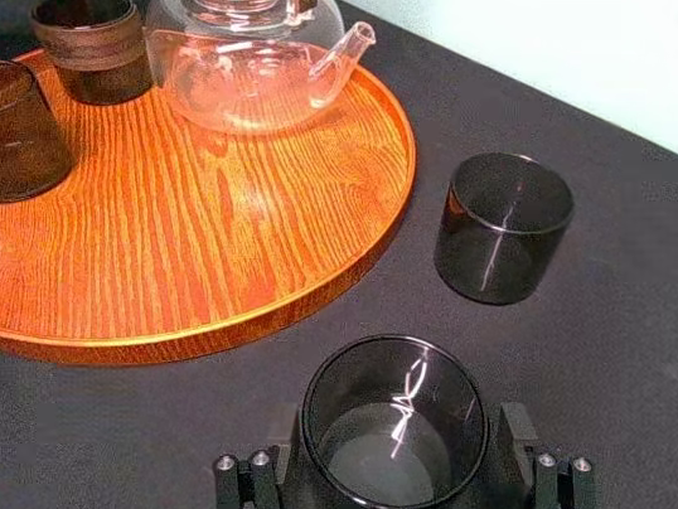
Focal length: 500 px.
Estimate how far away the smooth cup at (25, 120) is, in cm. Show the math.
Actual span ≈ 7.9 cm
Edge pixels: (25, 64), (25, 199)
Span in the image = 199 - 64 = 135 px
Depth = focal length × actual span / span in the image = 500 × 7.9 / 135 = 29.3 cm
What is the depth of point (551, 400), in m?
0.242
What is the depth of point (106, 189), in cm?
31.4
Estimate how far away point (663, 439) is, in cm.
23.2
